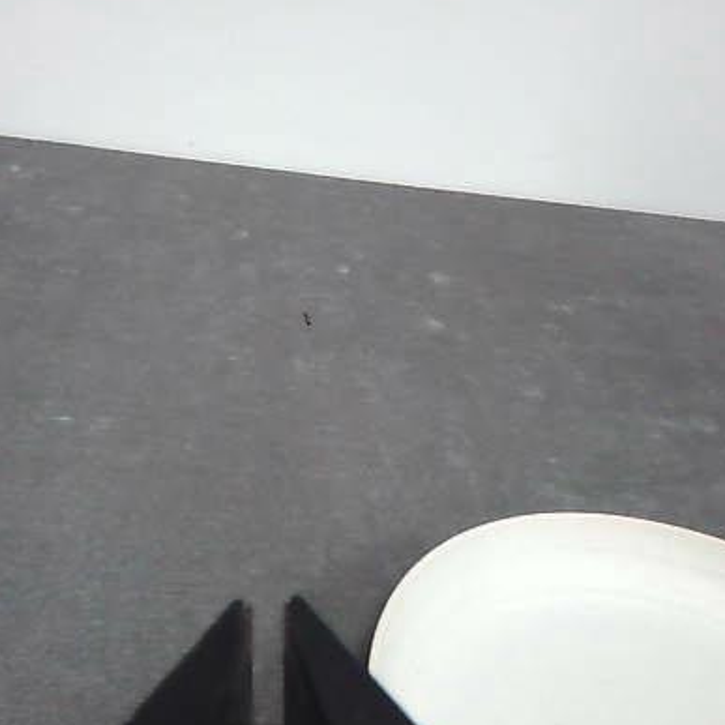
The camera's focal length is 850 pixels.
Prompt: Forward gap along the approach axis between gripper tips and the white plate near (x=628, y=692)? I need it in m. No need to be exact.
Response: 0.13m

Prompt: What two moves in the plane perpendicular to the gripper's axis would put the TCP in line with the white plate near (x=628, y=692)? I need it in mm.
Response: 118mm to the right / 112mm down

